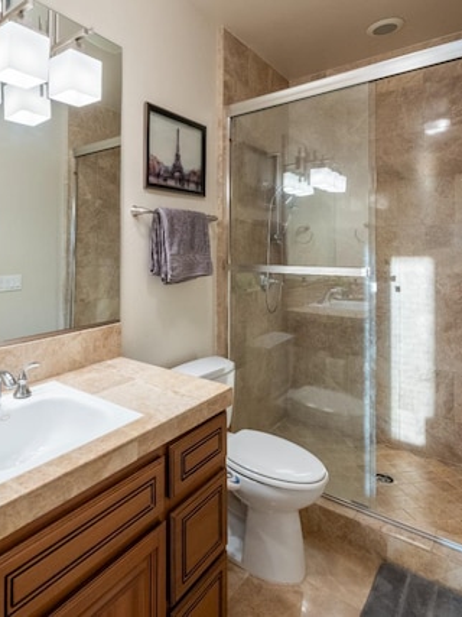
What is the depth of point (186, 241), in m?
1.77
